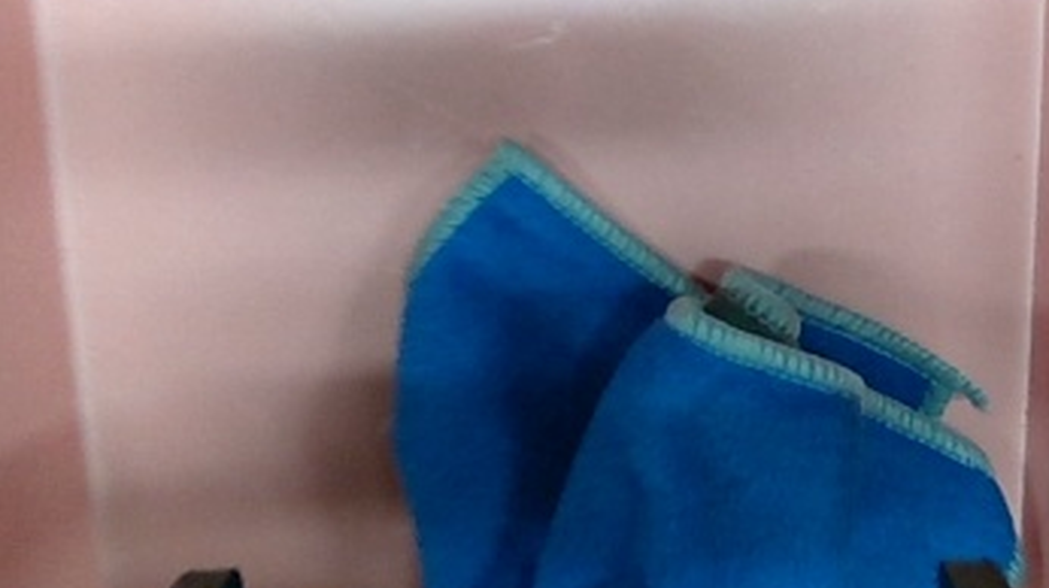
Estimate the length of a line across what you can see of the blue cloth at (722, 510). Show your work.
True size ≈ 13.4 cm
Edges: (413, 510), (1008, 510)
Size in pixels = 1008 − 413 = 595 px
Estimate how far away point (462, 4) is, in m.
0.253
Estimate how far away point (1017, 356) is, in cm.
28.1
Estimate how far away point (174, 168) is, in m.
0.254
